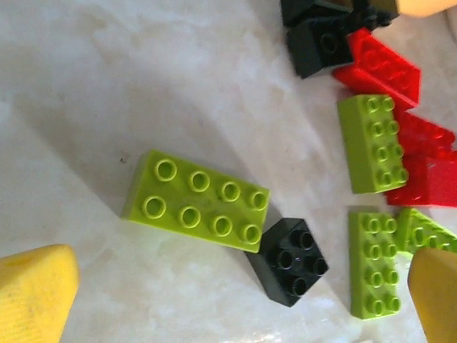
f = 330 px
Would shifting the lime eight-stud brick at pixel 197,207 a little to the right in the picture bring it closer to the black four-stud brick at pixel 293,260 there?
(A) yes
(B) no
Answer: (A) yes
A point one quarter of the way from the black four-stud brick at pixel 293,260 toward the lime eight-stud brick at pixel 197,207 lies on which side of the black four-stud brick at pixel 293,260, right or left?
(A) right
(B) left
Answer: (B) left
